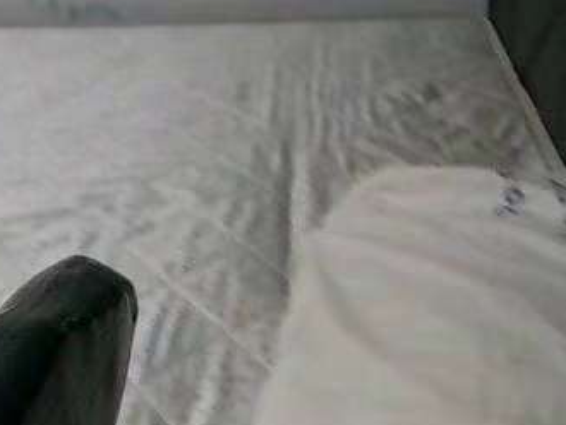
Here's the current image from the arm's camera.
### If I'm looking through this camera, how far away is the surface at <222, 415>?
Its depth is about 55.7 cm.

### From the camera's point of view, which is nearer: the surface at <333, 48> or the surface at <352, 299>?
the surface at <352, 299>

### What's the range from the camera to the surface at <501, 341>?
Approximately 37.8 cm.

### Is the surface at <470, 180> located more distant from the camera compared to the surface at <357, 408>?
yes

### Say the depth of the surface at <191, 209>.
Roughly 80.2 cm from the viewpoint.

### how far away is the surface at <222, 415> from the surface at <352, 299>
19.3 cm or so.

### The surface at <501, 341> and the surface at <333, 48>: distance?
Estimated: 84.7 cm.

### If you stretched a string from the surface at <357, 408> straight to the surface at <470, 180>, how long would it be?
Around 24.1 cm.

